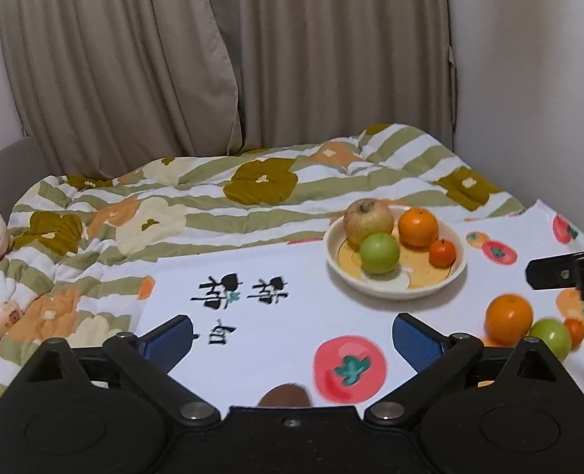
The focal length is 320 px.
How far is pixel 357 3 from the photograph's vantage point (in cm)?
112.7

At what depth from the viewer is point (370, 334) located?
0.34 meters

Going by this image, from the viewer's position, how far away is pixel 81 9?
93.7 cm

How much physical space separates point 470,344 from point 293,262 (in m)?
0.38

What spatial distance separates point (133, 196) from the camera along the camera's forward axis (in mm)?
1138

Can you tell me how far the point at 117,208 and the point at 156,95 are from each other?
1.846ft

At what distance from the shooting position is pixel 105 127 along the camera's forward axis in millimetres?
1312

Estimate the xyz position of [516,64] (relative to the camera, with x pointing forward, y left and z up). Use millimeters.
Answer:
(839, -819, 640)

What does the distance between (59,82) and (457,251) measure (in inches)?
67.22

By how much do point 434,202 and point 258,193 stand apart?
0.55 m

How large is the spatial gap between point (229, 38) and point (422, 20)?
0.89m

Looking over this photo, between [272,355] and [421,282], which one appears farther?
[421,282]

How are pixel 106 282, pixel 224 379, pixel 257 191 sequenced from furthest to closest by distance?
1. pixel 257 191
2. pixel 106 282
3. pixel 224 379

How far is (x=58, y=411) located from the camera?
0.159 feet

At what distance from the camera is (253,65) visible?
3.962 feet

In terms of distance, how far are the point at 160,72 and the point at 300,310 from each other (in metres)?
1.26

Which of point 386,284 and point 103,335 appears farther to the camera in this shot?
point 103,335

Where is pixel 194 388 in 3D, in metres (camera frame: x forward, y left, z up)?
(0.302, 0.103, -0.159)

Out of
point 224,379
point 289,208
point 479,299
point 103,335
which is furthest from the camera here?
point 289,208

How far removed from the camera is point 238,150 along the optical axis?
135.9 cm

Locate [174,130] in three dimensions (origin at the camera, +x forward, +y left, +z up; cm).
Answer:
(136.5, 54.4, 49.6)

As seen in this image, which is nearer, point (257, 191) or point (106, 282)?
point (106, 282)

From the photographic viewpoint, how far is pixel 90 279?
78.9 centimetres
